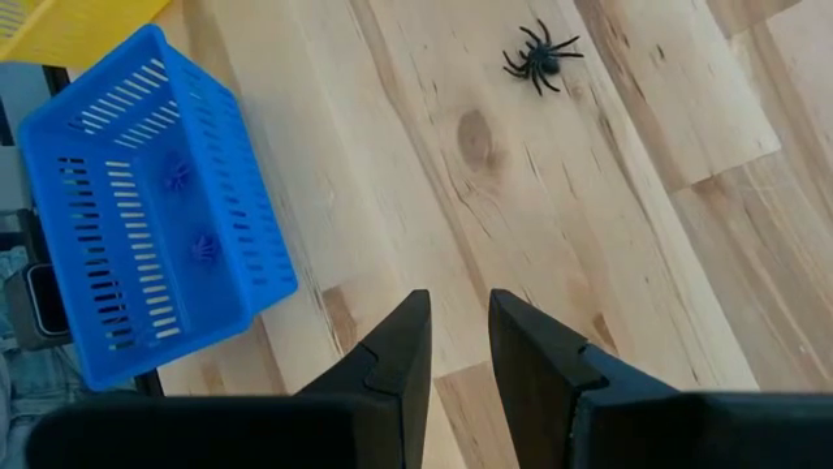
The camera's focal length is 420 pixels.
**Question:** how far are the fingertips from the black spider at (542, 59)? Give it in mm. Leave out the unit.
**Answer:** 138

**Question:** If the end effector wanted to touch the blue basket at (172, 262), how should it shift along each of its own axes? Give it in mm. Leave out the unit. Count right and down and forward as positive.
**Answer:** -172, 56, 149

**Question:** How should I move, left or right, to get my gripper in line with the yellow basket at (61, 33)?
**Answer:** left

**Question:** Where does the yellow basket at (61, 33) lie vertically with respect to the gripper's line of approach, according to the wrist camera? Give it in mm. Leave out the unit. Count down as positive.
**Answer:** -80

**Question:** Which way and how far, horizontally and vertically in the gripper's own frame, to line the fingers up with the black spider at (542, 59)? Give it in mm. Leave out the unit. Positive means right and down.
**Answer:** 44, -63

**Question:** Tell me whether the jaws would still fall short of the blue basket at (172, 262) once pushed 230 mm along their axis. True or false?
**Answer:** false

